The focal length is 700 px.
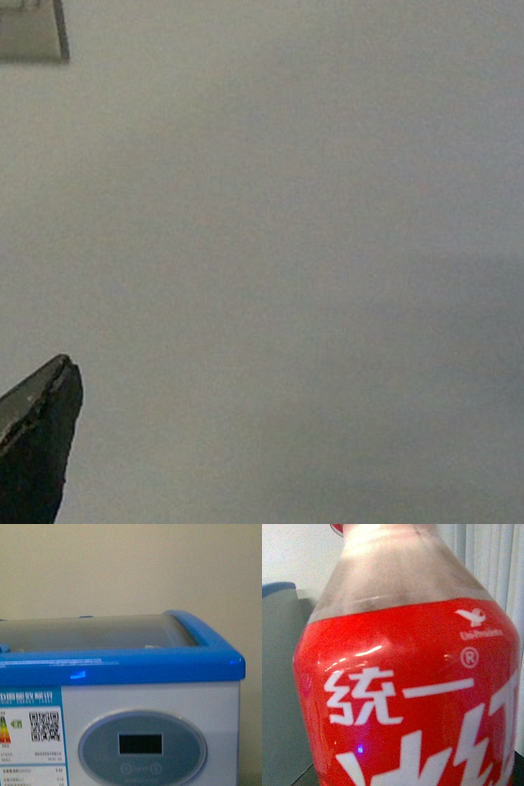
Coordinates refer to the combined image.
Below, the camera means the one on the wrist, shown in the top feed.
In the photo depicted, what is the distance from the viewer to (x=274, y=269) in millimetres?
219

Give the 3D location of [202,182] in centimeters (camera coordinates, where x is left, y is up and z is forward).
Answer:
(1.8, 2.4, 20.8)

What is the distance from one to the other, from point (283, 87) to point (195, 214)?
0.160ft

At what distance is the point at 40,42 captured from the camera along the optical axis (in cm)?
19.1

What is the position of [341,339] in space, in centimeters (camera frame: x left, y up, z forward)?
(-2.6, -2.5, 22.7)

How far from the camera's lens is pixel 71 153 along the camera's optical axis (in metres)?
0.21

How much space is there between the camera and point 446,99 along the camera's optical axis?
0.18m

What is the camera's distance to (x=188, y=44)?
188 mm

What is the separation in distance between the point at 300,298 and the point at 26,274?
9.2 centimetres

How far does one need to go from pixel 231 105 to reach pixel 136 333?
0.09m

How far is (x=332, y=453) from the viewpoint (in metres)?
0.26

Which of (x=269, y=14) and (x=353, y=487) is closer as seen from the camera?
(x=269, y=14)

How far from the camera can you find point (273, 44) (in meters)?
0.18

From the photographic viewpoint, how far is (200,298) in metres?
0.23

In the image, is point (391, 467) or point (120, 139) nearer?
point (120, 139)

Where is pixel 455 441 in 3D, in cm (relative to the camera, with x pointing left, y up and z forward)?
(-6.9, -6.3, 24.4)

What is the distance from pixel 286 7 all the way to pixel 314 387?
12.6 cm

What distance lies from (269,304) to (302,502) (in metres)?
0.10

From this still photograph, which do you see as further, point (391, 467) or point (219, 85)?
point (391, 467)

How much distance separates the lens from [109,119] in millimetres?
201

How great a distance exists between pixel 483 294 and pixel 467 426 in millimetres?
54
